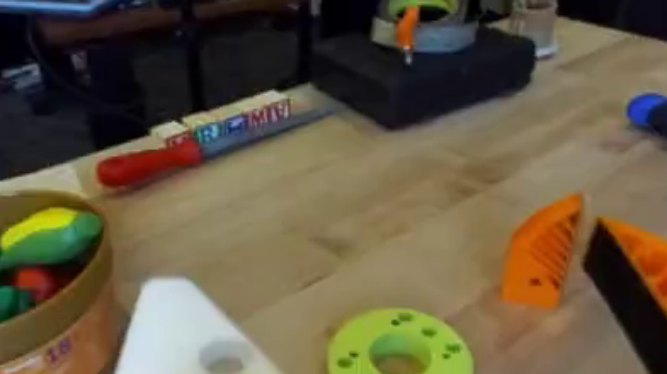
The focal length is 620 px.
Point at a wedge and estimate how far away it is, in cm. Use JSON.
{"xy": [545, 252], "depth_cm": 42.5}
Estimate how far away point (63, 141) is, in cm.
263.0
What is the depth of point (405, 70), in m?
0.68
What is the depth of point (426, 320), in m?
0.41
